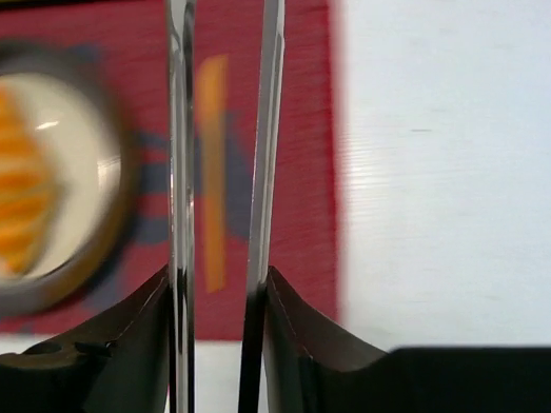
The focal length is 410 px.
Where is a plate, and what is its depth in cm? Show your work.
Location: (79, 123)
Endpoints: (18, 40), (18, 313)
Apparent span = 313 - 40 = 273 px
Physical span: about 21.8 cm
Depth = focal length * physical span / apparent span = 410 * 21.8 / 273 = 32.7 cm
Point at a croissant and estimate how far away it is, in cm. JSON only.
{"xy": [3, 180], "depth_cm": 29.5}
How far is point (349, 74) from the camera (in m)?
0.330
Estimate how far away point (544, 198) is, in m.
0.310
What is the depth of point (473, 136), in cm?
31.8
